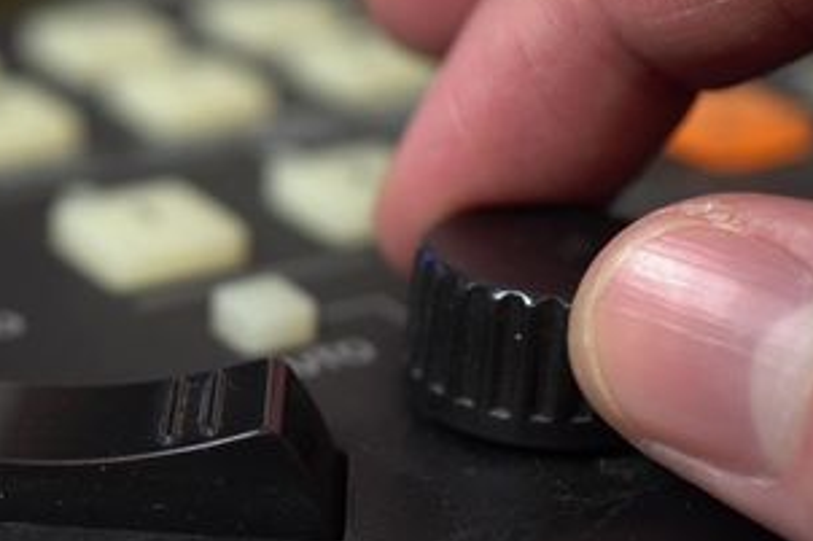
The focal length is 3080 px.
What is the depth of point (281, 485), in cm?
20.0
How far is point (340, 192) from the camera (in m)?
0.252
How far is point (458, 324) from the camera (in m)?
0.212
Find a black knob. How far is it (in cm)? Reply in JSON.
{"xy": [504, 327], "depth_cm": 21.0}
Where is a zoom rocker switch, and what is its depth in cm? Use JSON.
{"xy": [36, 450], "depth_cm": 20.1}
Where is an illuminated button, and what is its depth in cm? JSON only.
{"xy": [146, 235], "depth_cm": 24.0}
